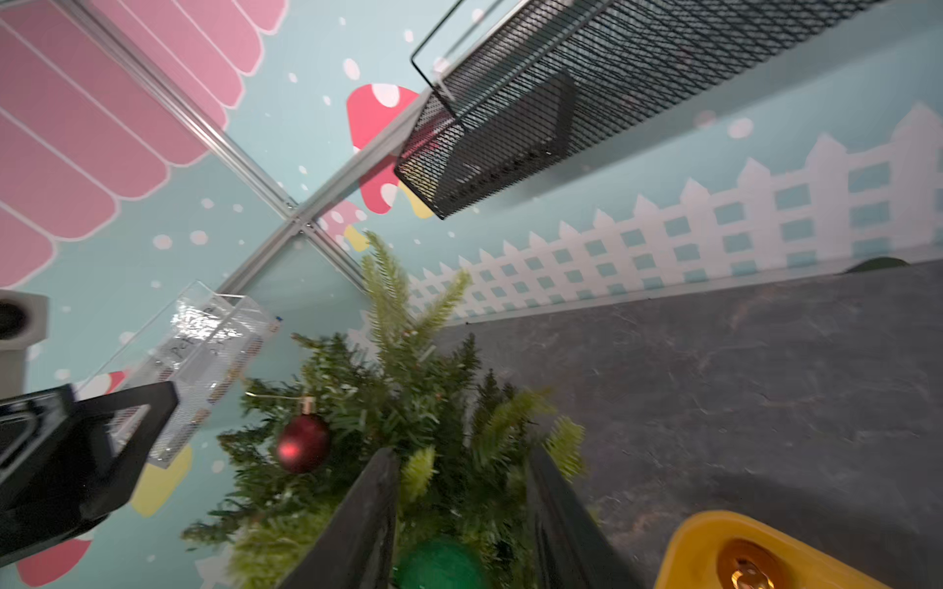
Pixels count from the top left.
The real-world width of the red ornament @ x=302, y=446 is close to 26mm.
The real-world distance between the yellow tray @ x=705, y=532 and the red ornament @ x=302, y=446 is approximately 338mm.
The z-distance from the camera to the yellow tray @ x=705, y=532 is 286mm.
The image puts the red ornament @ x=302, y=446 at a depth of 172mm.
